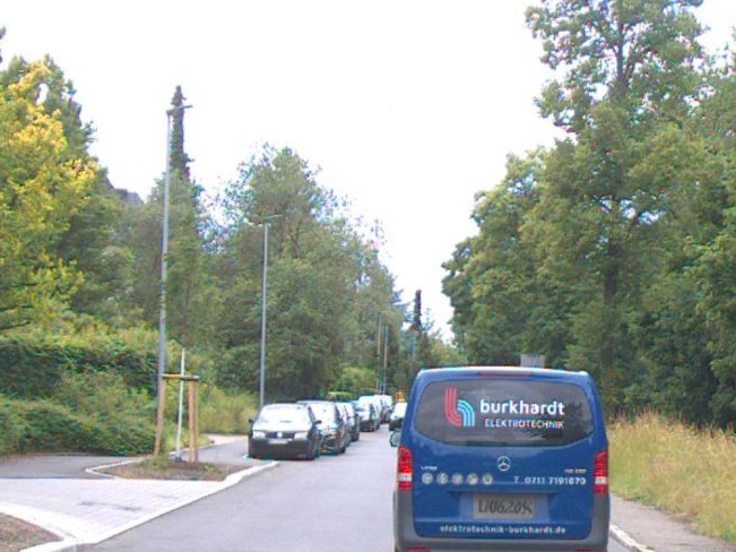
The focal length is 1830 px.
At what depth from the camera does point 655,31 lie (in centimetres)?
6546

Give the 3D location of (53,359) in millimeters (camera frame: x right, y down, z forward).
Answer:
(-7450, 1932, 44985)

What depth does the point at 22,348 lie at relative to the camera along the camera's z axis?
1747 inches

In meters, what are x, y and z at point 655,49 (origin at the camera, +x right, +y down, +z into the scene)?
(10.55, -7.95, 67.04)

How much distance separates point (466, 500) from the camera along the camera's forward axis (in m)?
14.7

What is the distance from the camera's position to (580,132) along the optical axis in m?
66.9

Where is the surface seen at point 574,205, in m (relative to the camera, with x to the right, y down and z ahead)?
(7.66, -2.53, 67.46)

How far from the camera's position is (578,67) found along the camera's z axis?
6636 cm

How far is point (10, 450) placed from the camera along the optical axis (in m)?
39.2

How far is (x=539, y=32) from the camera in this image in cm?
6672

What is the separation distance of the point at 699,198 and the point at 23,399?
3384 centimetres

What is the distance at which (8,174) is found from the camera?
36321 mm

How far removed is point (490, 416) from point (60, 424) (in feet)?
92.9

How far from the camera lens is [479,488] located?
1469cm
